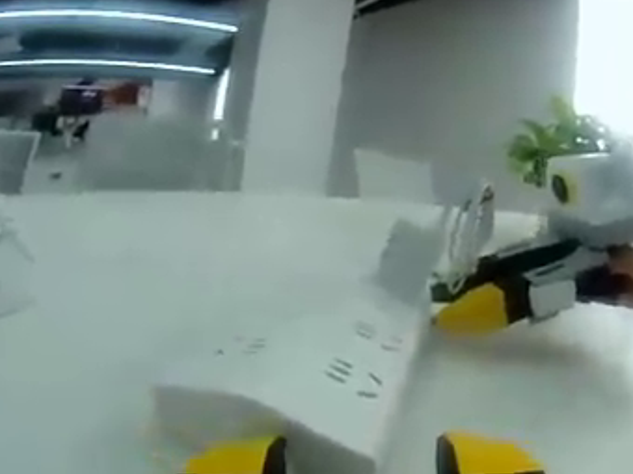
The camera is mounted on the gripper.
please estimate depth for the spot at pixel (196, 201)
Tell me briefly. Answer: Looks like 79.3 cm.
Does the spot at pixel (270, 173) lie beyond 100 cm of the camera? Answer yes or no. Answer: Yes
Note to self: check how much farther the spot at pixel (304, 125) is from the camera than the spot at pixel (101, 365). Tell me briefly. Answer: Estimated 236.1 cm.
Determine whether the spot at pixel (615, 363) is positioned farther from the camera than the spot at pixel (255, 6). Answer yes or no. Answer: No
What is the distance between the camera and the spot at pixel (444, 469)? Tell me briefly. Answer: Roughly 8.9 cm.
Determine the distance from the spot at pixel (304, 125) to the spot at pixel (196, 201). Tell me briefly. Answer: I'd say 188.1 cm.
